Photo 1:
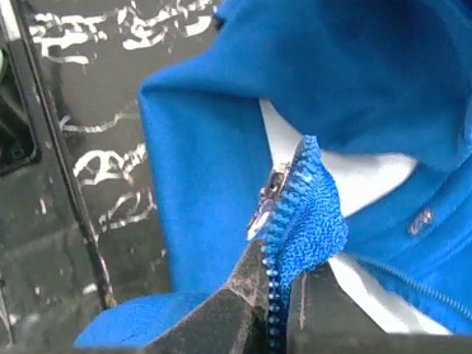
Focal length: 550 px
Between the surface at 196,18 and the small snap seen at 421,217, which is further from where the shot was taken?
The surface at 196,18
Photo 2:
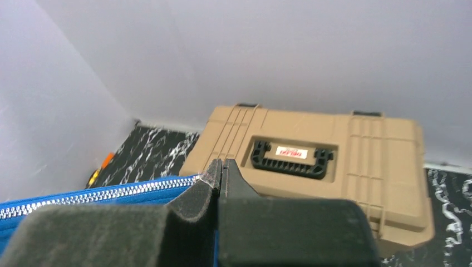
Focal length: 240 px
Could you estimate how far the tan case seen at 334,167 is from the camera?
417 millimetres
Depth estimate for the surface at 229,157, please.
482 millimetres
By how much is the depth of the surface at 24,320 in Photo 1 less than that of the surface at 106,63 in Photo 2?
387 millimetres
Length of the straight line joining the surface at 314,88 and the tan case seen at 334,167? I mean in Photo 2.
231 millimetres
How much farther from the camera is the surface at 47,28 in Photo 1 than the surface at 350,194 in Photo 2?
138 millimetres
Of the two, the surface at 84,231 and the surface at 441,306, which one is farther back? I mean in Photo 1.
The surface at 84,231
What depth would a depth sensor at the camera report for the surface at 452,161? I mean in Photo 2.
576 millimetres
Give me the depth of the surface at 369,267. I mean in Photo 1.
365 millimetres
